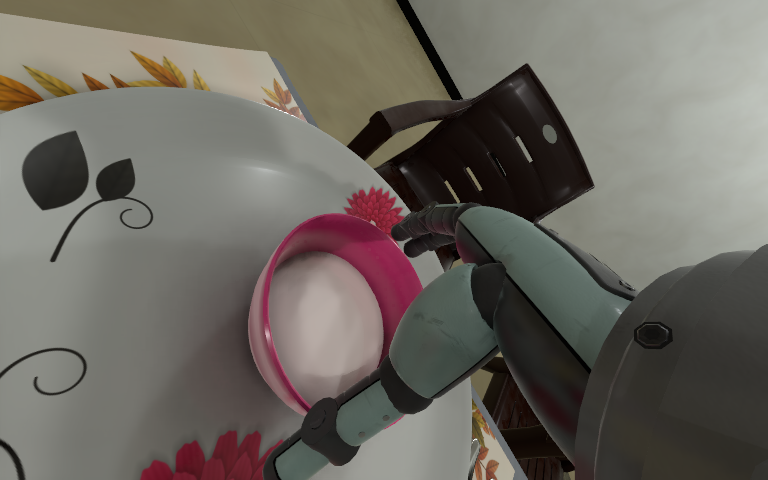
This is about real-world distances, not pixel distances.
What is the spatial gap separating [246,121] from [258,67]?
7.6 centimetres

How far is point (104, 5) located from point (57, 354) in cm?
135.4

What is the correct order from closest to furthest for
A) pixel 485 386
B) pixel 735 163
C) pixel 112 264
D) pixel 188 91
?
pixel 112 264, pixel 188 91, pixel 485 386, pixel 735 163

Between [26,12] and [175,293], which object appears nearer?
[175,293]

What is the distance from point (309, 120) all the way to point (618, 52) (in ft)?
10.483

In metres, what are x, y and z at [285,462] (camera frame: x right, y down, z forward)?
(-0.029, 0.066, 0.090)

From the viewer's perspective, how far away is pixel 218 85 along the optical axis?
0.209 m

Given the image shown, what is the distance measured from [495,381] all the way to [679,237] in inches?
109.03

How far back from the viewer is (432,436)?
0.718 feet

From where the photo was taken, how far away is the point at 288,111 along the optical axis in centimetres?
24.9

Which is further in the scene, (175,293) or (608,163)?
(608,163)

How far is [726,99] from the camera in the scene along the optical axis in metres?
2.207

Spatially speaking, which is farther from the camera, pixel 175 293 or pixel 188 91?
pixel 188 91

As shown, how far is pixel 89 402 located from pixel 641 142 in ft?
11.220

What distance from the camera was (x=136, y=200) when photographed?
0.475 feet

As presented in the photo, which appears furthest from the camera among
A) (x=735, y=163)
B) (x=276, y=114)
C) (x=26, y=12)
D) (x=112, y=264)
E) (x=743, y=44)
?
(x=735, y=163)

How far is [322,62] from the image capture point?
168.5 centimetres

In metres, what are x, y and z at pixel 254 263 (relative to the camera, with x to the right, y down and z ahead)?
(-0.075, 0.014, 0.175)

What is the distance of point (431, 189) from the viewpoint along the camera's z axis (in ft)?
3.421

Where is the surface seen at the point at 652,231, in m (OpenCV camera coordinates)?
(2.398, -0.076, 2.704)

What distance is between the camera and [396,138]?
77.42 inches

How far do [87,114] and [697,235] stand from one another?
12.106 feet

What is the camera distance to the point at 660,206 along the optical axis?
102.89 inches
